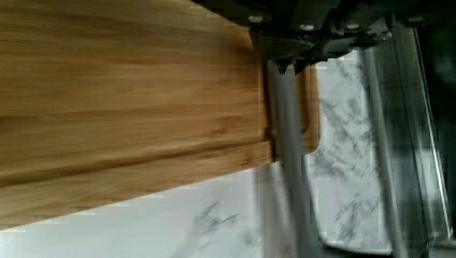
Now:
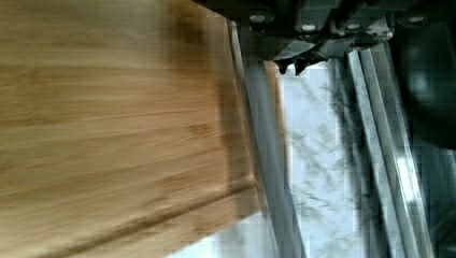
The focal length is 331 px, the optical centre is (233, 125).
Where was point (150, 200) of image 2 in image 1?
[213, 131]
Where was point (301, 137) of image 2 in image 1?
[332, 107]
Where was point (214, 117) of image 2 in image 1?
[261, 76]
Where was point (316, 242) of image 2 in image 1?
[342, 199]
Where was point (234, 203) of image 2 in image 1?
[275, 146]
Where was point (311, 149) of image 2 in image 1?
[340, 119]
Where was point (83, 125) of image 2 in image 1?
[170, 69]
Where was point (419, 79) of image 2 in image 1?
[446, 61]
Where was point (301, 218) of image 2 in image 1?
[329, 175]
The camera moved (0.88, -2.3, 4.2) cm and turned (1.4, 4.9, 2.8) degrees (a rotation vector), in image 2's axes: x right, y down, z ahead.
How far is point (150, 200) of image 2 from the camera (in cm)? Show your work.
In image 1: (213, 131)
Lens distortion: small
Corrected for the turn = (213, 131) rotated by (-1.4, -4.9, -2.8) degrees = (185, 141)
Parallax in y = 141 - 200 = -59 px
Pixels from centre = 141 - 125 = 16 px
Depth = (focal length * move down - pixels from centre * move ahead) / parallax = (331 * (-2.3) - 16 * 4.2) / (-59) = (-761.3 - 67.2) / (-59) = -828.5 / (-59) = 14.0 cm
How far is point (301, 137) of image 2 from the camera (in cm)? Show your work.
In image 1: (332, 107)
Lens distortion: small
Corrected for the turn = (332, 107) rotated by (-1.4, -4.9, -2.8) degrees = (301, 111)
Parallax in y = 111 - 137 = -26 px
Pixels from centre = 111 - 125 = -14 px
Depth = (focal length * move down - pixels from centre * move ahead) / parallax = (331 * (-2.3) - (-14) * 4.2) / (-26) = (-761.3 - (-58.8)) / (-26) = -702.5 / (-26) = 27.0 cm
